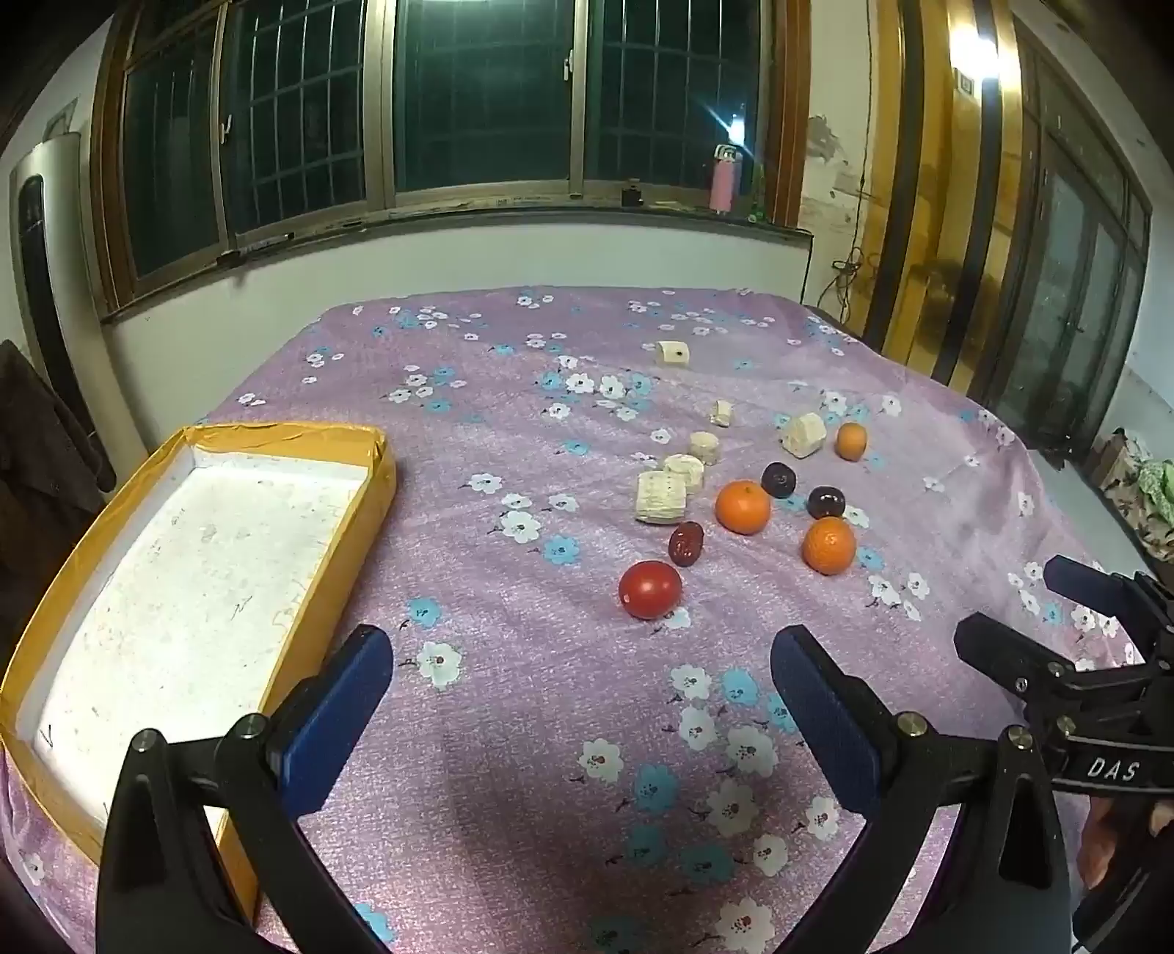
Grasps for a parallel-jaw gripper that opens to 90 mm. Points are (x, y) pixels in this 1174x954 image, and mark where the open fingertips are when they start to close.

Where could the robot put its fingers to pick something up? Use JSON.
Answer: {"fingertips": [[699, 502], [783, 531]]}

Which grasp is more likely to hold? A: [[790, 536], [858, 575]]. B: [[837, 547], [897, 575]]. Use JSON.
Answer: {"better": "A", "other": "finger_hits_object"}

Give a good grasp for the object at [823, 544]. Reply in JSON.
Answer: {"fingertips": [[787, 534], [861, 577]]}

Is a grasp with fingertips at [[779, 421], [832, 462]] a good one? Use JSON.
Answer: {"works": true}

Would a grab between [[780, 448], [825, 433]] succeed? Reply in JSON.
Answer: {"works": true}

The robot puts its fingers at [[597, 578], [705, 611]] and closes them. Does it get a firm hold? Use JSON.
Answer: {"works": true}

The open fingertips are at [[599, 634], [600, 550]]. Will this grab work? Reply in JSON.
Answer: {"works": false, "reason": "slips"}

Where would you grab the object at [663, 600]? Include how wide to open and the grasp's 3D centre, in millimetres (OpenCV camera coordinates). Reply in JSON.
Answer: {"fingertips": [[644, 553], [658, 656]], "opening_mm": 62, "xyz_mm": [33, 51, 214]}

